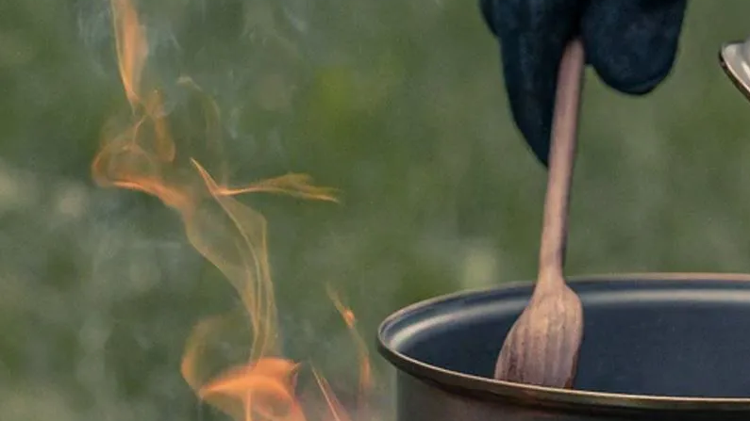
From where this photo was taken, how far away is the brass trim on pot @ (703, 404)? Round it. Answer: The brass trim on pot @ (703, 404) is at a depth of 1.03 metres.
